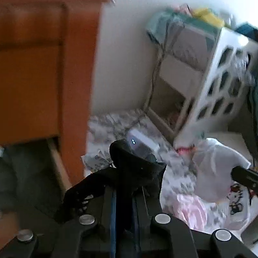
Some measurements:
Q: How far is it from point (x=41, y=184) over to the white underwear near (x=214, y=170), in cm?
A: About 26.7cm.
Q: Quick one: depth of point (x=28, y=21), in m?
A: About 0.165m.
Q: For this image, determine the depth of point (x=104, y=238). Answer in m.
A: About 0.071m.
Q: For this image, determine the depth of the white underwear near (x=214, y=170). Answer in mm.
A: About 214mm.
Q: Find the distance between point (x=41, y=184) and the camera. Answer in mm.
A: About 300mm.
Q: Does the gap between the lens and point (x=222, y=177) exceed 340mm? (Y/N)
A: N.
